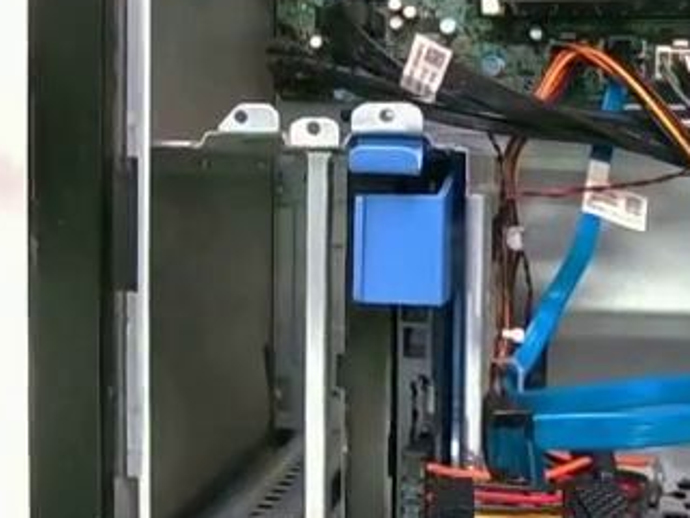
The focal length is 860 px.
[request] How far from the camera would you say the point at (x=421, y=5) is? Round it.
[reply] About 0.33 m.
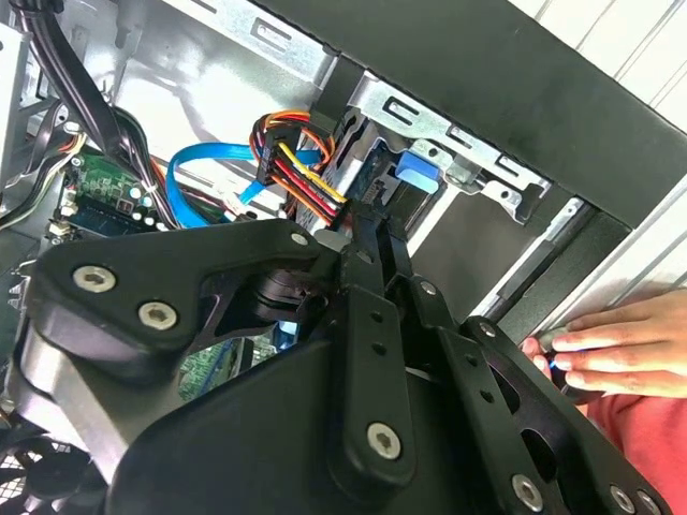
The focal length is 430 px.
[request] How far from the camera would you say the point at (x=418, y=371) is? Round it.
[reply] About 0.10 m.
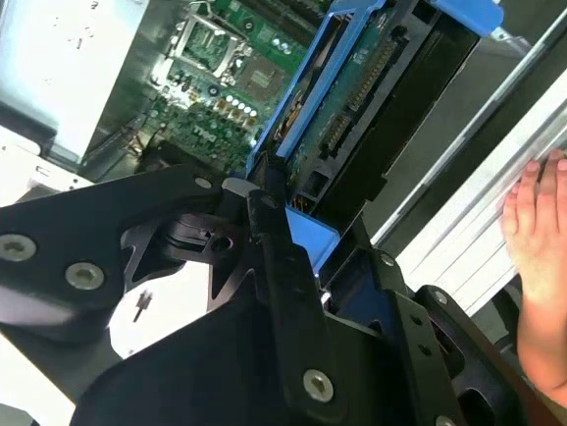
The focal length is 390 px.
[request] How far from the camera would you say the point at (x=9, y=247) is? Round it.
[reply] About 0.06 m.
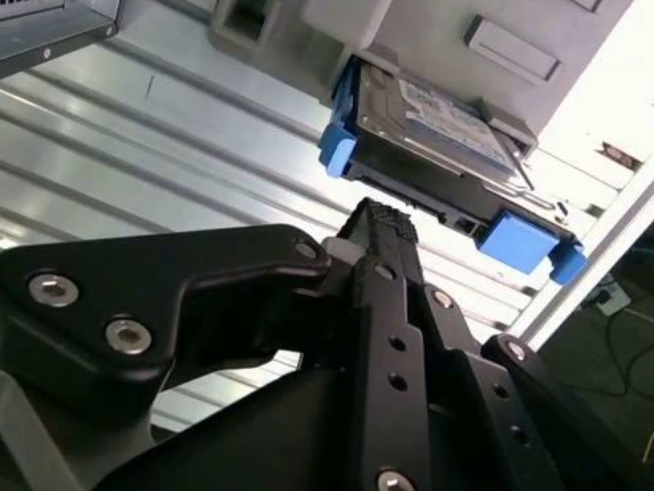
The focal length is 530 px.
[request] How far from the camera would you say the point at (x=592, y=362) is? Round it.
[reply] About 1.46 m.
